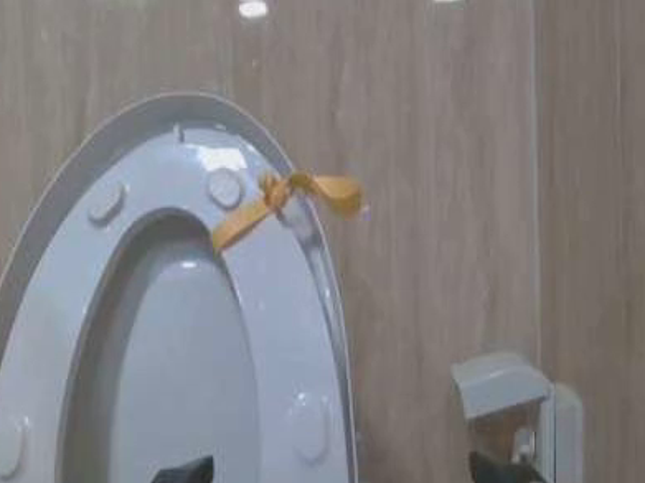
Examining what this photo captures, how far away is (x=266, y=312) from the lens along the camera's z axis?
0.512 metres

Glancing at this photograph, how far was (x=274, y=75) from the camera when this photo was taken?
842mm

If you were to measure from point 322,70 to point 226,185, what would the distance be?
0.341 m

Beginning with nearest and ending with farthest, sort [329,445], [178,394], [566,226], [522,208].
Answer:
[329,445]
[178,394]
[566,226]
[522,208]

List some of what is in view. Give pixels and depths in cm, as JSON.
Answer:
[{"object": "lid", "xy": [38, 333], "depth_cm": 52.9}]

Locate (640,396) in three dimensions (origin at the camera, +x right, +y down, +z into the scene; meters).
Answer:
(0.329, 0.120, 0.542)

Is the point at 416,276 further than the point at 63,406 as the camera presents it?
Yes

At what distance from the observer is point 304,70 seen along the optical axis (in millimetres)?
840

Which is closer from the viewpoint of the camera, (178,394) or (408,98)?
(178,394)

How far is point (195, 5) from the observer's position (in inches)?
33.60

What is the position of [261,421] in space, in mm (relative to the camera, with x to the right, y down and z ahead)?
(-57, 124, 485)

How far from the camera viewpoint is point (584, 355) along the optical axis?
66.8 cm

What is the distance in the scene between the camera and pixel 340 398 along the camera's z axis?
482 millimetres

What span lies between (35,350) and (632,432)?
2.046ft

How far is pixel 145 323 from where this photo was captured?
570 millimetres

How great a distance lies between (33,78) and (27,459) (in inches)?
21.14

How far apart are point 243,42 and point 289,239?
0.401m

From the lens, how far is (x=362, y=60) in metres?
0.836
